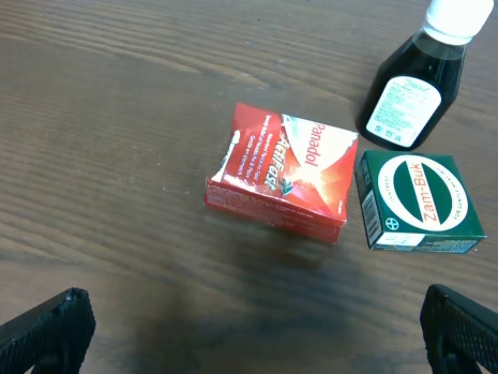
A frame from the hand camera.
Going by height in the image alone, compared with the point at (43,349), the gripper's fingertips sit higher.
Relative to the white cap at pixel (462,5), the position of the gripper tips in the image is lower.
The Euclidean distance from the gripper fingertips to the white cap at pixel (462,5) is 19.6 cm.
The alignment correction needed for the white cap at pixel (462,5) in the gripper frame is 11.6 cm right and 7.6 cm up.
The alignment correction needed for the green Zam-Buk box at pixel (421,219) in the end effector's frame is 10.4 cm right and 3.9 cm down.
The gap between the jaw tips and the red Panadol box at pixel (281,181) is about 11.8 cm.
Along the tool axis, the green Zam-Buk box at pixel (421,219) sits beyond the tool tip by 10.6 cm.
